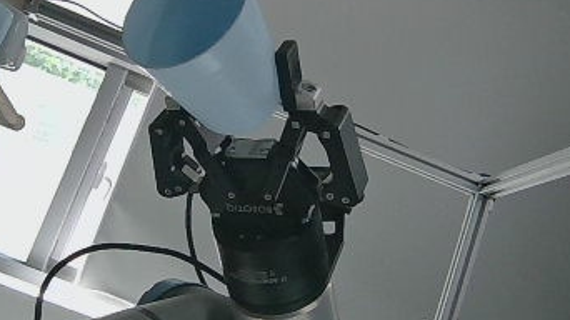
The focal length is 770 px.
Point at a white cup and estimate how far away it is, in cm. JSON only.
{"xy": [197, 32], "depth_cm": 45.2}
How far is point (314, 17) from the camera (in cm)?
276.5
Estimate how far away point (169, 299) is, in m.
0.668
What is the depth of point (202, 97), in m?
0.478
